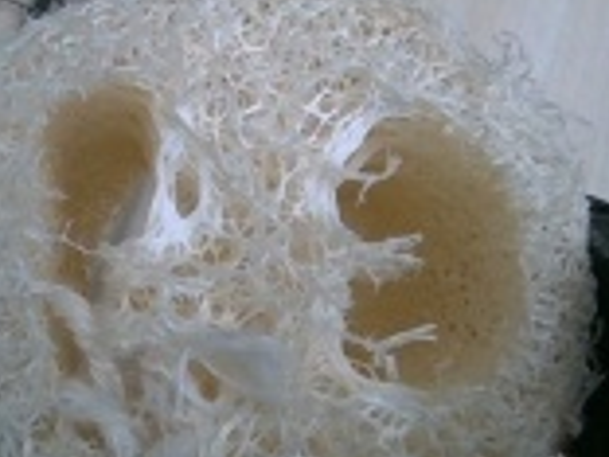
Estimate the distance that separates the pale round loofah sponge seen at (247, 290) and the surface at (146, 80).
about 2.1 centimeters
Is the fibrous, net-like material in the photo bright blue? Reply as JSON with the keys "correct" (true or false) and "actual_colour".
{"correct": false, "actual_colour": "creamy white"}
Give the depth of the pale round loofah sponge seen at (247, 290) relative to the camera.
about 7.5 centimeters
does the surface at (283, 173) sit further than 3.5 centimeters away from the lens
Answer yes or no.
yes
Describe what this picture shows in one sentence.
It is a close-up of a pale loofah sponge with a tangled mesh of fibres and large tan hollows.
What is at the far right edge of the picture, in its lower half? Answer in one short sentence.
It is a dark, blackish object that is only partly in view.
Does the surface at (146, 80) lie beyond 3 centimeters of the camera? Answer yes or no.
yes
